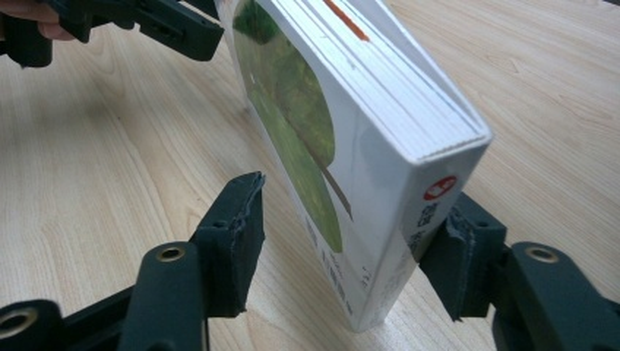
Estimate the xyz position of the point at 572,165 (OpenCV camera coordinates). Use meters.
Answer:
(0.173, -0.006, 0.207)

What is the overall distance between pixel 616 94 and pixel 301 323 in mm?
297

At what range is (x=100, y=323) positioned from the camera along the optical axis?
6.2cm

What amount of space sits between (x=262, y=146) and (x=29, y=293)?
0.498 feet

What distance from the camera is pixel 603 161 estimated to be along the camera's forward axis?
0.684ft

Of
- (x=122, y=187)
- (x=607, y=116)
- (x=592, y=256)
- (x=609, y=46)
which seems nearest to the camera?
(x=592, y=256)

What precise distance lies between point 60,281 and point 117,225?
0.038 metres

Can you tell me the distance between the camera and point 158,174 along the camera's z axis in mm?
211

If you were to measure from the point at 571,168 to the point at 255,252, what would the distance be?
0.726 feet

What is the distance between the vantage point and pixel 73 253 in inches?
6.99

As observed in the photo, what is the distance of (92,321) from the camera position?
0.202 ft

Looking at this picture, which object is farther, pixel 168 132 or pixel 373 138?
pixel 168 132

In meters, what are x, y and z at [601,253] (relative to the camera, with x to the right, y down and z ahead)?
(0.158, 0.042, 0.171)

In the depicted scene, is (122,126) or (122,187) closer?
(122,187)

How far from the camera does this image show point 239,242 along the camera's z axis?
0.075 m

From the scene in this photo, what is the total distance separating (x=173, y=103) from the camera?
0.257 meters

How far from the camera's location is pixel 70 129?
9.46 inches

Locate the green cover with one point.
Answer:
(300,138)
